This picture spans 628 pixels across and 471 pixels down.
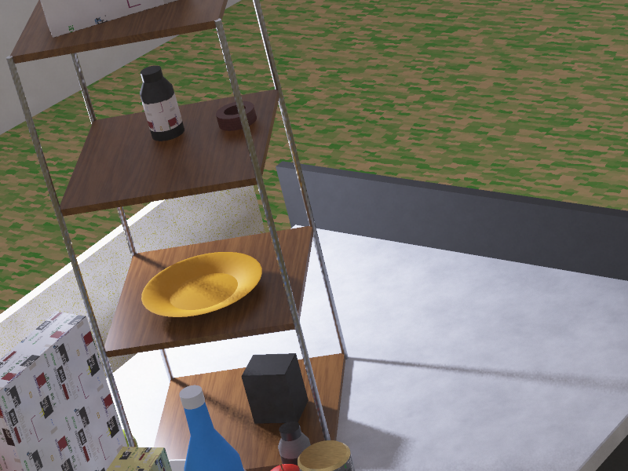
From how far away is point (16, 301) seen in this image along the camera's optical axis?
209.04 inches

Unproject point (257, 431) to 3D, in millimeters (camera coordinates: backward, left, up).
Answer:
(-2993, 85, -293)

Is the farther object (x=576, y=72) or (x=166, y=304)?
(x=576, y=72)

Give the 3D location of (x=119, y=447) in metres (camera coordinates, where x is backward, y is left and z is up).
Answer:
(-2.888, 0.281, -0.306)

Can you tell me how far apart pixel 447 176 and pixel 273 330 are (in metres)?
2.65

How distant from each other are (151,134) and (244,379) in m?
0.40

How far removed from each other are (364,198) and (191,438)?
0.94 m

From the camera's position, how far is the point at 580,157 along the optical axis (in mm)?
5321

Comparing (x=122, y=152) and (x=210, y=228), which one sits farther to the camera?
(x=210, y=228)

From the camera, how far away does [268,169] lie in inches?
223.39

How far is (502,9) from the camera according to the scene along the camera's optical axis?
632.7 centimetres

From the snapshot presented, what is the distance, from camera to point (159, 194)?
2.70 metres

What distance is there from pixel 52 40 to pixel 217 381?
0.73 m

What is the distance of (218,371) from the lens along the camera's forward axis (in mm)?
3169

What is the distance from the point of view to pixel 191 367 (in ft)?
10.56

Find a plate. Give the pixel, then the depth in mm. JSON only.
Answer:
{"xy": [201, 284], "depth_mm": 2934}

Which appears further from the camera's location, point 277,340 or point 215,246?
point 277,340

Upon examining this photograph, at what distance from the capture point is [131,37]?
2592mm
